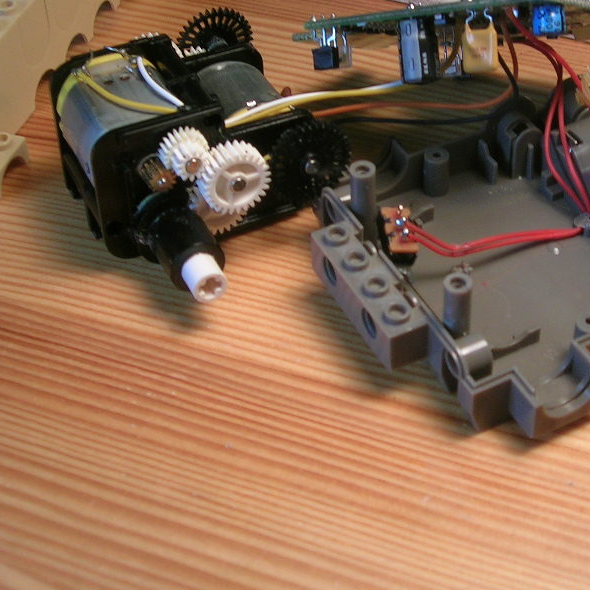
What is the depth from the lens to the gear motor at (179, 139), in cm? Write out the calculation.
Edge pixels: (52, 74), (225, 282)
Real size across the view ~ 5.8 cm
Apparent size = sqrt((225 - 52)**2 + (282 - 74)**2) = 271 px
Focal length ~ 1300 px
Distance from the camera = focal length * real size / apparent size = 1300 * 5.8 / 271 = 27.8 cm
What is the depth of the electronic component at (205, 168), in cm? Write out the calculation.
Edge pixels: (51, 76), (224, 285)
Real size across the view ~ 5.8 cm
Apparent size = sqrt((224 - 51)**2 + (285 - 76)**2) = 271 px
Distance from the camera = focal length * real size / apparent size = 1300 * 5.8 / 271 = 27.8 cm
